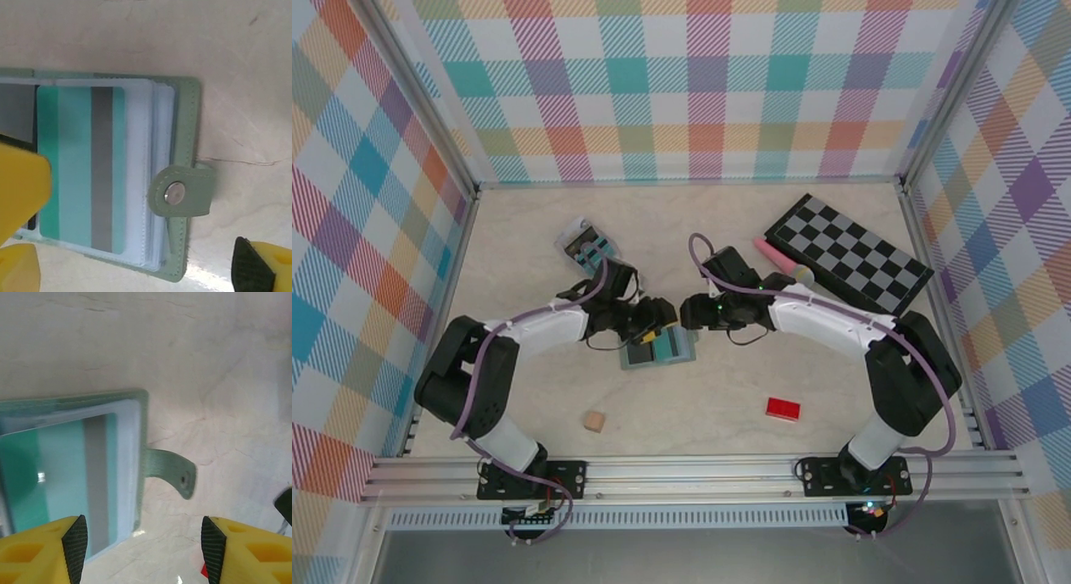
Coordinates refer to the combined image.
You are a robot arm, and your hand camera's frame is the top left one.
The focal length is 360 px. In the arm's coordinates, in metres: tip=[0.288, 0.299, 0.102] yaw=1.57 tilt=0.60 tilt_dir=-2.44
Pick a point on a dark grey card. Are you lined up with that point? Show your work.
Dark grey card: at (0, 107)
Where the gripper would land, going straight down: (205, 202)
Error right in the image ≈ -0.126 m
Error up in the image ≈ 0.047 m
Image right, in the arm's axes = (cos(yaw), sin(yaw)) = (cos(1.57), sin(1.57)) = (0.001, 1.000)
Image up, in the arm's axes = (-sin(yaw), cos(yaw)) = (-1.000, 0.001)
Move = error right × image right + error up × image up = -0.126 × (0.001, 1.000) + 0.047 × (-1.000, 0.001) = (-0.047, -0.126) m
Goal = tip + move = (0.288, 0.299) + (-0.047, -0.126) = (0.241, 0.173) m
Distance to move = √((-0.047)² + (-0.126)²) = 0.134 m
Lined up (within 0.02 m)? 0.134 ≥ 0.02, so no
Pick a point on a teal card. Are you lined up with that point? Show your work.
Teal card: at (82, 166)
Where the gripper would land, going straight down: (205, 202)
Error right in the image ≈ -0.067 m
Error up in the image ≈ 0.013 m
Image right, in the arm's axes = (cos(yaw), sin(yaw)) = (cos(1.57), sin(1.57)) = (0.001, 1.000)
Image up, in the arm's axes = (-sin(yaw), cos(yaw)) = (-1.000, 0.001)
Move = error right × image right + error up × image up = -0.067 × (0.001, 1.000) + 0.013 × (-1.000, 0.001) = (-0.013, -0.067) m
Goal = tip + move = (0.288, 0.299) + (-0.013, -0.067) = (0.275, 0.232) m
Distance to move = √((-0.013)² + (-0.067)²) = 0.068 m
Lined up (within 0.02 m)? 0.068 ≥ 0.02, so no
